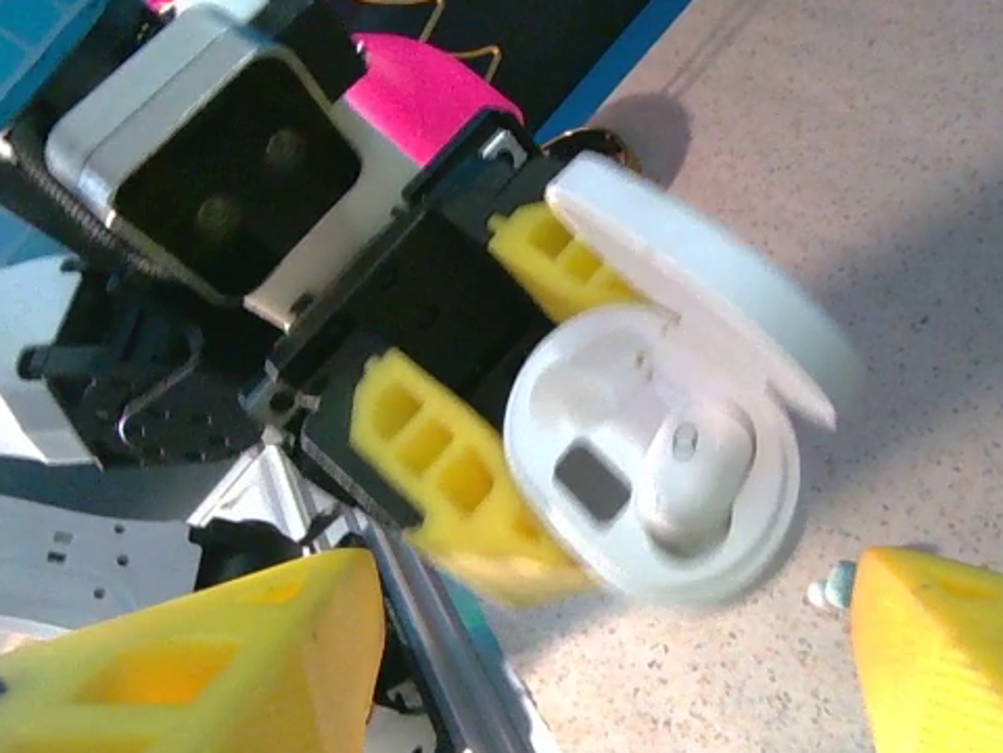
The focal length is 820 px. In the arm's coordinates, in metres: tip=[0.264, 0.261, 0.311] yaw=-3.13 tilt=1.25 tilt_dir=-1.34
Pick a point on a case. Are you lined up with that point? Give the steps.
Case: at (652, 446)
Going straight down, the gripper lands: below the picture
Offset right in the picture ≈ -0.007 m
Offset up in the picture ≈ 0.031 m
Picture right, in the arm's axes = (cos(yaw), sin(yaw)) = (cos(-3.13), sin(-3.13)) = (-1.000, -0.012)
Picture up, in the arm's axes = (-sin(yaw), cos(yaw)) = (0.012, -1.000)
Move = offset right × picture right + offset up × picture up = -0.007 × (-1.000, -0.012) + 0.031 × (0.012, -1.000) = (0.007, -0.031) m
New position = tip + move = (0.264, 0.261) + (0.007, -0.031) = (0.271, 0.230) m
Distance to move = √(0.007² + (-0.031)²) = 0.032 m
Lined up (within 0.02 m)? 0.032 ≥ 0.02, so no
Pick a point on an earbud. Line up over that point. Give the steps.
Earbud: at (694, 477)
Going straight down, the gripper lands: below the picture
Offset right in the picture ≈ -0.001 m
Offset up in the picture ≈ 0.024 m
Picture right, in the arm's axes = (cos(yaw), sin(yaw)) = (cos(-3.13), sin(-3.13)) = (-1.000, -0.012)
Picture up, in the arm's axes = (-sin(yaw), cos(yaw)) = (0.012, -1.000)
Move = offset right × picture right + offset up × picture up = -0.001 × (-1.000, -0.012) + 0.024 × (0.012, -1.000) = (0.001, -0.024) m
New position = tip + move = (0.264, 0.261) + (0.001, -0.024) = (0.265, 0.237) m
Distance to move = √(0.001² + (-0.024)²) = 0.024 m
Lined up before the move (within 0.02 m)? 0.024 ≥ 0.02, so no
